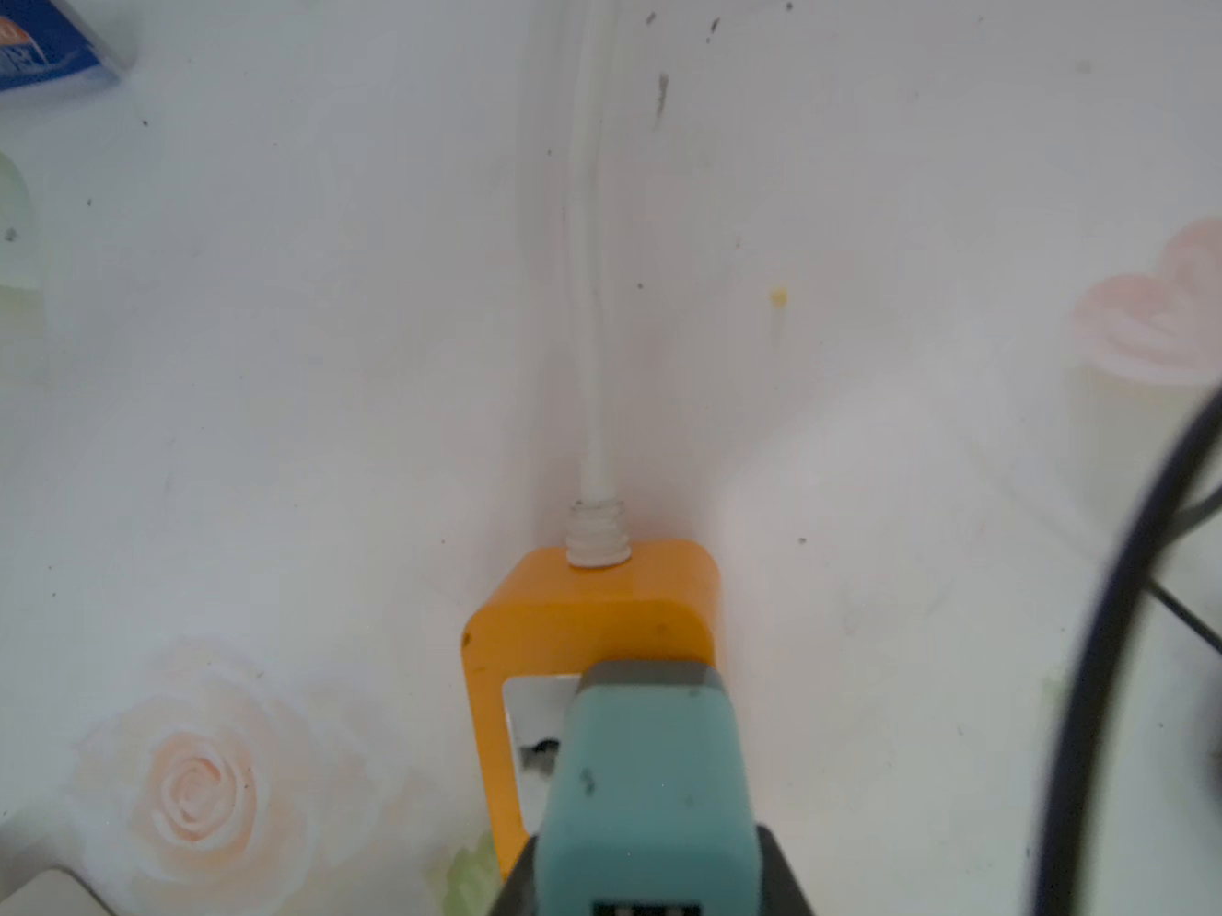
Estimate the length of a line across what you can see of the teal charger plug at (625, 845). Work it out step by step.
Actual size ~ 2.6 cm
Opposite edges: (535, 845), (760, 845)
Apparent size = 760 - 535 = 225 px
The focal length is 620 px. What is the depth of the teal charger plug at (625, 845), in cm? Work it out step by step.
Distance = focal length * actual size / apparent size = 620 * 2.6 / 225 = 7.2 cm
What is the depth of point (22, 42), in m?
0.14
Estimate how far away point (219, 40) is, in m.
0.15
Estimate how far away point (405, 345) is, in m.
0.16
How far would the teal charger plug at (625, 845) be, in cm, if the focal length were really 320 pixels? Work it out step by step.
Distance = focal length * actual size / apparent size = 320 * 2.6 / 225 = 3.7 cm
